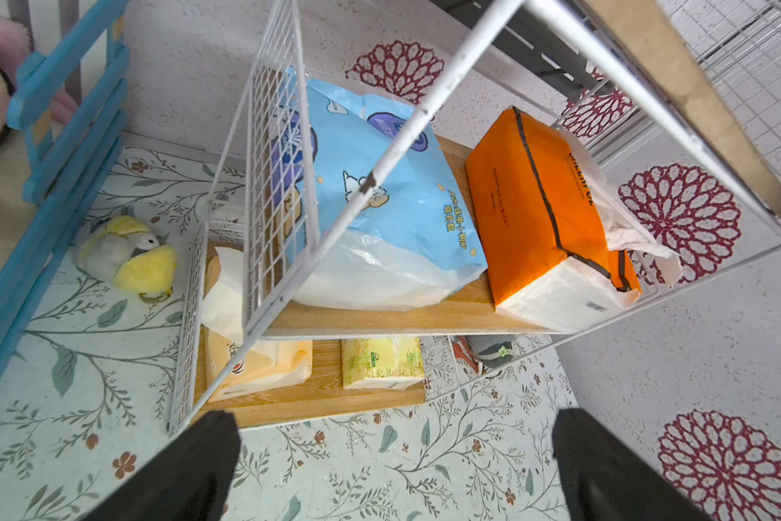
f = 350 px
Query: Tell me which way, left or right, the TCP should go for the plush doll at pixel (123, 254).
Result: left
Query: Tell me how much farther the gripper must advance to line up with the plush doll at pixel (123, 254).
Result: about 0.213 m
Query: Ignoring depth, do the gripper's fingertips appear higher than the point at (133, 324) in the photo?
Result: no
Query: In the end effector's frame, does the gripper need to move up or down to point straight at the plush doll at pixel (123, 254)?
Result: down
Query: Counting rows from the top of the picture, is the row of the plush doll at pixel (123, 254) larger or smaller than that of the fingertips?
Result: smaller
